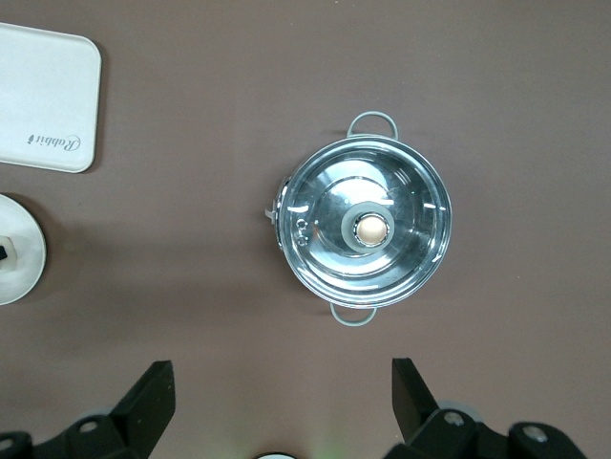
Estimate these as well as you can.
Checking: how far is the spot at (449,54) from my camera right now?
60.6 centimeters or so.
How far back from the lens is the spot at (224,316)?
Somewhere near 66.5 centimeters.
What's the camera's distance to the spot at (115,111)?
About 61.5 centimeters.
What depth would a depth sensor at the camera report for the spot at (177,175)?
About 63.0 centimeters from the camera.
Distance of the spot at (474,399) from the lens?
Around 68.9 centimeters.
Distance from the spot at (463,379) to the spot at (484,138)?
approx 43.7 centimeters
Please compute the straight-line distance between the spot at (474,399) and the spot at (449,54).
approx 61.9 centimeters
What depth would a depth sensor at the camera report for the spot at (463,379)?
It's 68.3 centimeters away.
